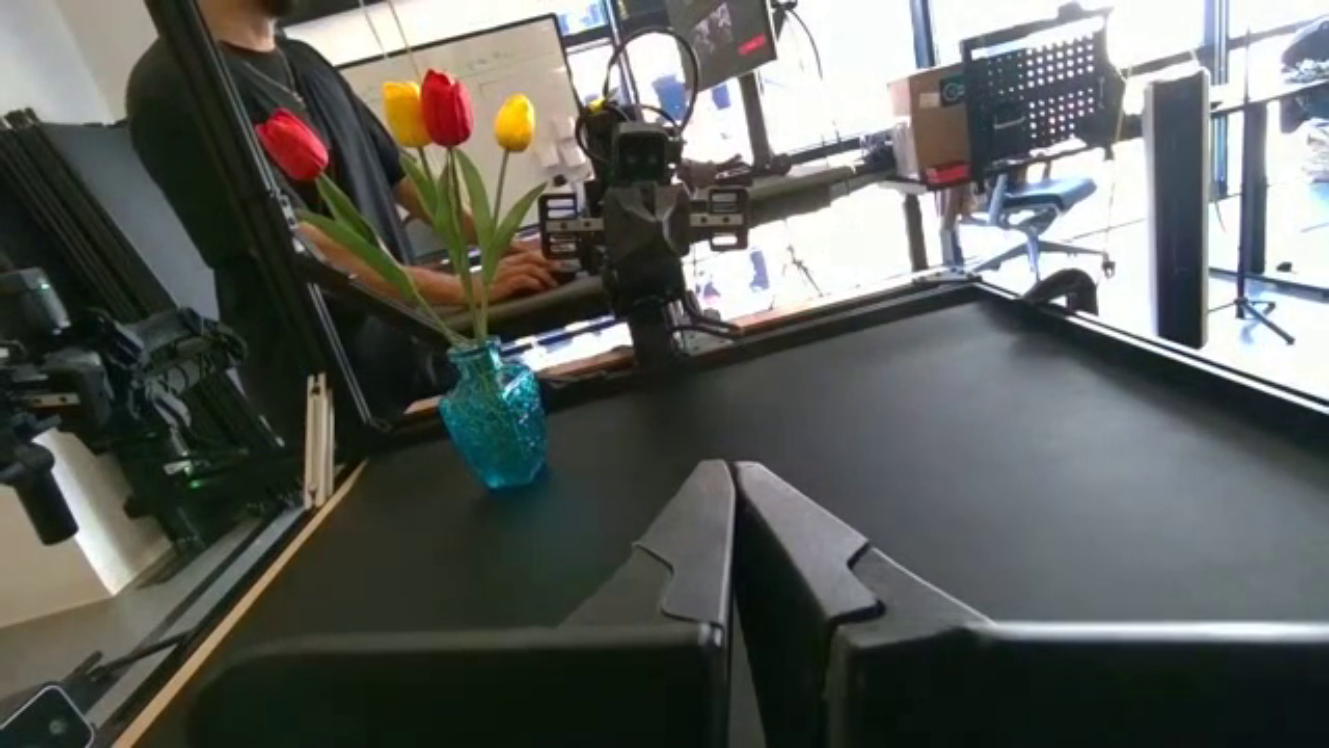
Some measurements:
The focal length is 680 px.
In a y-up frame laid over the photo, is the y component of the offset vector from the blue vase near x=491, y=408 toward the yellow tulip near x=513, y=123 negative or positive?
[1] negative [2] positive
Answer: [2]
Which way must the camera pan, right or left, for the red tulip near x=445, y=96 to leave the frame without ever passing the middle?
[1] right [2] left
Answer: [1]
